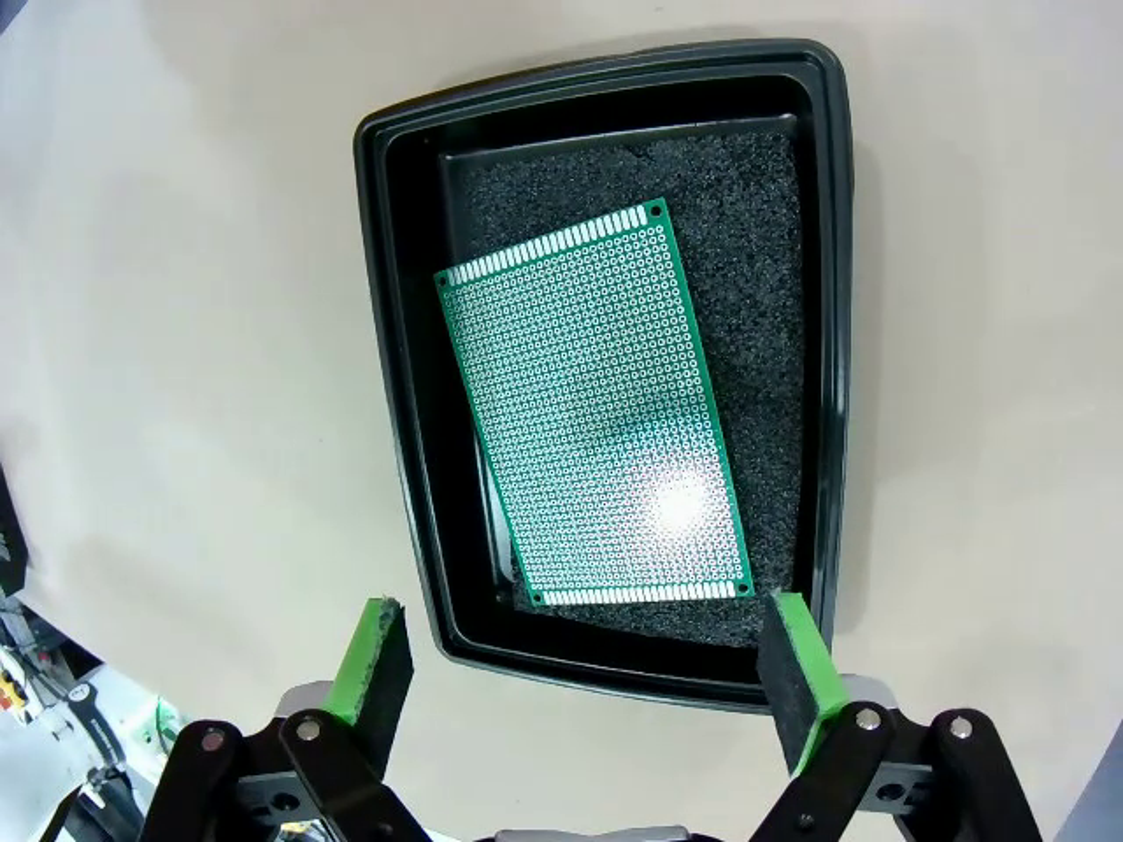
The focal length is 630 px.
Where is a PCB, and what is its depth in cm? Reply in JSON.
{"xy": [592, 407], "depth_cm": 19.1}
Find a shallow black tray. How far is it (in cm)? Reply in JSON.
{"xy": [388, 318], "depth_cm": 18.8}
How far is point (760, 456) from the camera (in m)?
0.177
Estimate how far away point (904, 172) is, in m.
0.143
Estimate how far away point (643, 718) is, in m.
0.232
